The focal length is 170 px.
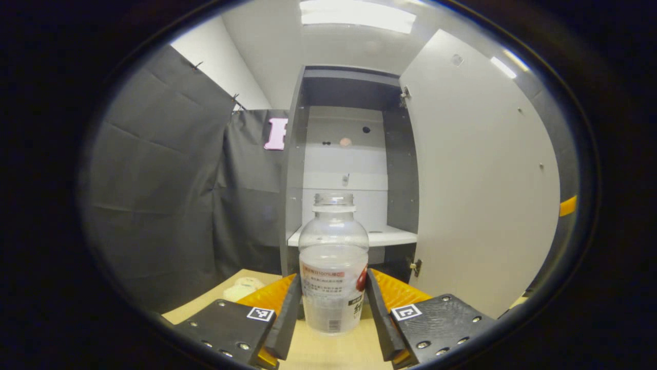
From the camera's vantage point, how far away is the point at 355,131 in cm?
40.9

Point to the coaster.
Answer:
[243,287]

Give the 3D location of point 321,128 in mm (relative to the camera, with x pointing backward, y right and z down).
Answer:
(-401, -18, -173)

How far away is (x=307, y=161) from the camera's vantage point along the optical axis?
389mm

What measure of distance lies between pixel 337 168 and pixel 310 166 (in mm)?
66

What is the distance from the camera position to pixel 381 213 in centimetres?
40.0

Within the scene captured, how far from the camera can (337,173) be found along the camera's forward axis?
392 millimetres

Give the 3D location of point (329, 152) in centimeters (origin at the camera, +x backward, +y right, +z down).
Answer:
(-39.5, 0.2, -9.8)

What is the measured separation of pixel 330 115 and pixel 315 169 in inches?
7.00

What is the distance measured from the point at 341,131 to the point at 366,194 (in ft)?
0.634

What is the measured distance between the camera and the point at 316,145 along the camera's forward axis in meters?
0.395

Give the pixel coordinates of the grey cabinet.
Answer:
[294, 170]

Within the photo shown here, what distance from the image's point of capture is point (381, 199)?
40.3 cm

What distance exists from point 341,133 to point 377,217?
0.260 metres

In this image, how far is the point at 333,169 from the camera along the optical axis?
39.2cm

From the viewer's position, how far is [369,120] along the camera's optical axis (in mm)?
419
